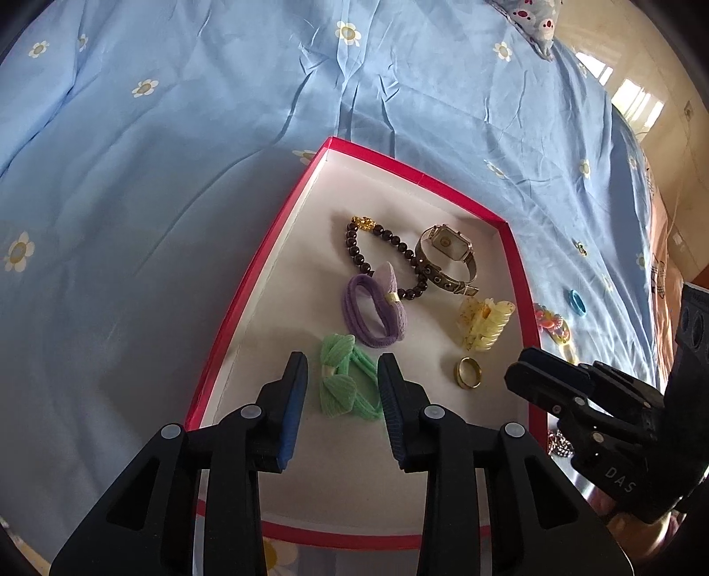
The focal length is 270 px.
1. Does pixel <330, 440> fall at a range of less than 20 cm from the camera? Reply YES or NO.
YES.
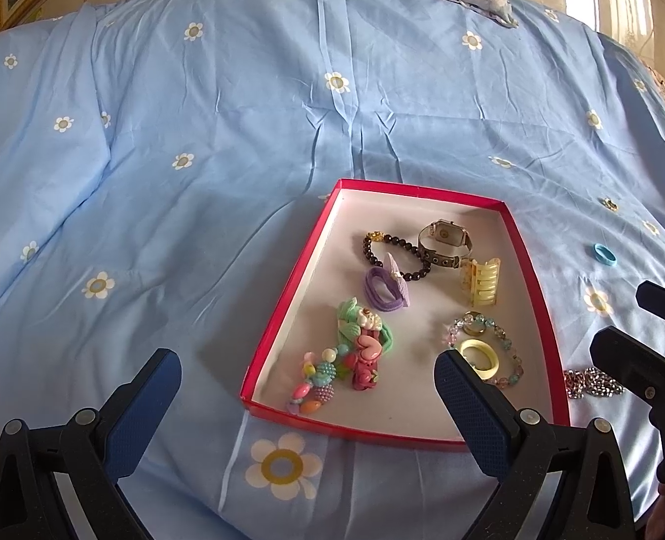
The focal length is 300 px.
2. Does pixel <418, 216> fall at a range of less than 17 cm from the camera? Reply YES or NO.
NO.
